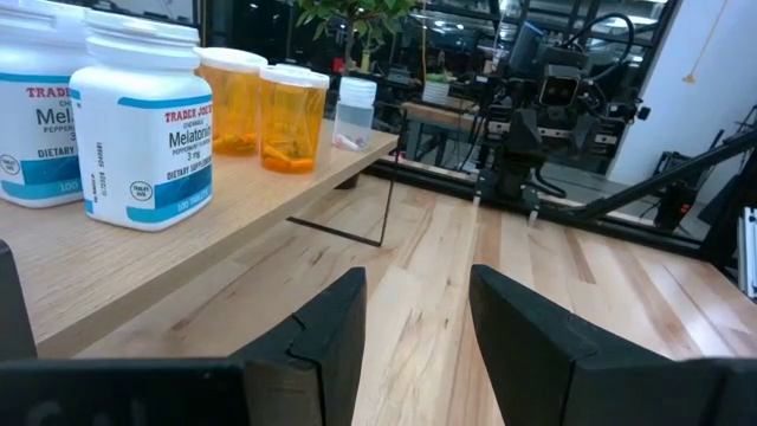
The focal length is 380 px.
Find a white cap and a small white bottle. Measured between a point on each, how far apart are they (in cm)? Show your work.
White cap: at (356, 88), depth ~ 35.1 cm
Small white bottle: at (353, 122), depth ~ 36.4 cm
Offset across the image ~ 2.9 cm
Depth offset = 36.4 - 35.1 = 1.3 cm
Total distance = sqrt(offset across the image**2 + depth offset**2) = sqrt(2.9**2 + 1.3**2) = 3.2 cm
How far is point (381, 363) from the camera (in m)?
0.32
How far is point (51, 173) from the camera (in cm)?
15.6
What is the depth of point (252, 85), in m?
0.26
